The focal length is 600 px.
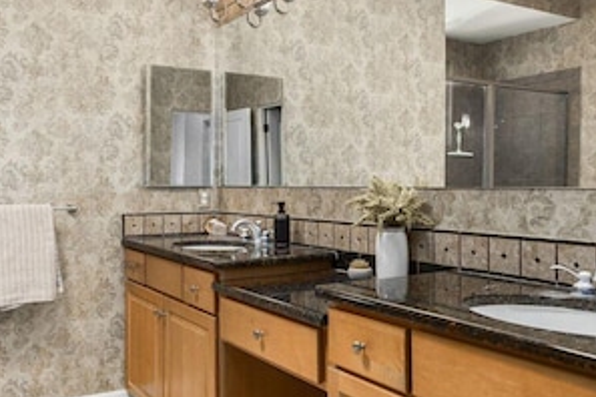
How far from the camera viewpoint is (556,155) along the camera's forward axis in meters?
1.78

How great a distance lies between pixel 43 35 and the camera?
292cm

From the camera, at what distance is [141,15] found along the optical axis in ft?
10.6

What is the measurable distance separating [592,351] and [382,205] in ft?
3.45

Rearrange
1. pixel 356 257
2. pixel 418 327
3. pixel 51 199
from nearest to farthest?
1. pixel 418 327
2. pixel 356 257
3. pixel 51 199

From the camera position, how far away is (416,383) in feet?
4.61

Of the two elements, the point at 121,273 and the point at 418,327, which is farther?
the point at 121,273

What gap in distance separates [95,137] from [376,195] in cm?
171

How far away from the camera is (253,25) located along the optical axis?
10.3ft

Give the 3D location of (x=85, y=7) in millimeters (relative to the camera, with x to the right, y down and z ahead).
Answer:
(-1132, -1019, 3036)

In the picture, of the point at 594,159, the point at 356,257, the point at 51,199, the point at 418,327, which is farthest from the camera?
the point at 51,199

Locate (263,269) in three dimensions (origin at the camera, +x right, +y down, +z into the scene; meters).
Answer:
(-0.14, 0.27, 2.33)

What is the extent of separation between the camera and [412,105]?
2.24m

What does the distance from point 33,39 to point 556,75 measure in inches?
94.7

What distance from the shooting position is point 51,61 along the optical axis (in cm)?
295

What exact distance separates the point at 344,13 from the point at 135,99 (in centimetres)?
128

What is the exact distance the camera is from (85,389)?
3.10 meters

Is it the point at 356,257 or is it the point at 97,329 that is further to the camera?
the point at 97,329

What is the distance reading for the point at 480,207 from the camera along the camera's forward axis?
2.01 m

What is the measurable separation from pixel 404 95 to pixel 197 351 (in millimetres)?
1274

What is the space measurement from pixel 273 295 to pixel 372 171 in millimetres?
748

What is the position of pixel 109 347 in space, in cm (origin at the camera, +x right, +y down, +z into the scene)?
(-102, 80, 318)

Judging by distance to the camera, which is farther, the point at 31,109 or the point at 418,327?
the point at 31,109
